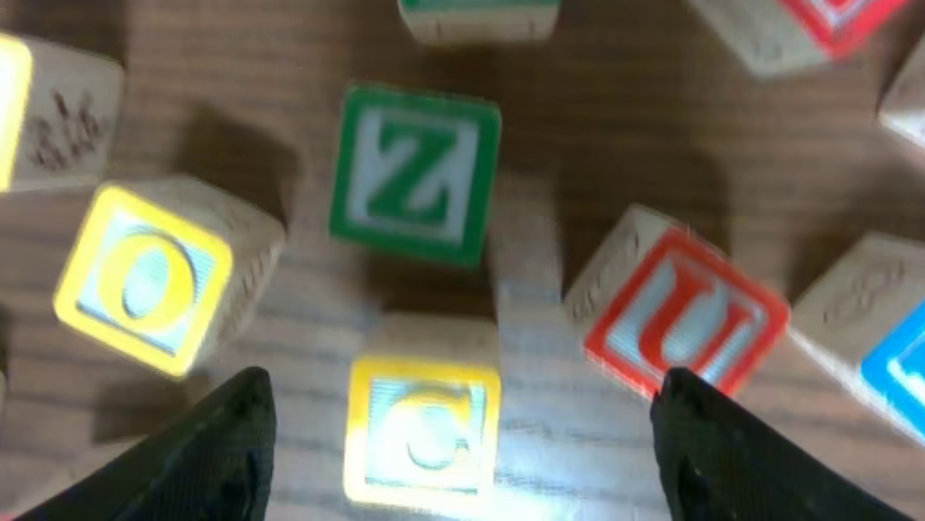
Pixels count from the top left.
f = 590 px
If you pull the yellow block at (151,264) toward the centre of the photo, on which side of it are you, left or right? Answer: right
If the yellow cube at (425,374) and the yellow block at (151,264) are sorted by x with reverse=False, which ends up last, the yellow cube at (425,374) or the yellow block at (151,264)? Answer: the yellow cube
